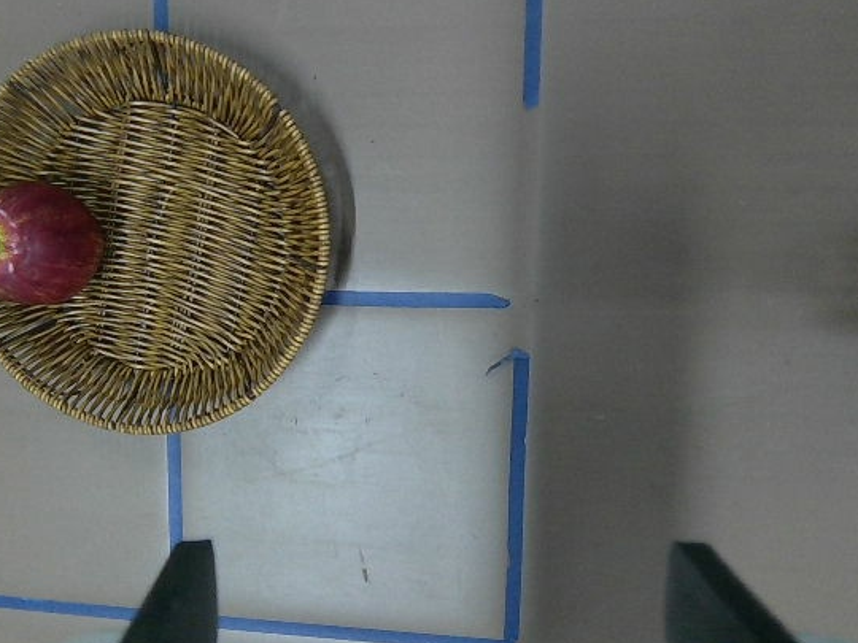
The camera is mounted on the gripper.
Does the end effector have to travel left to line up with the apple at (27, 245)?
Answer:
Yes
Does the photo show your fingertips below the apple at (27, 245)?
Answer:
Yes
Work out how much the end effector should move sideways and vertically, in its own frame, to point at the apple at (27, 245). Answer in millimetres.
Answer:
Left by 219 mm; up by 24 mm
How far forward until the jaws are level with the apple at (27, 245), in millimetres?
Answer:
279 mm
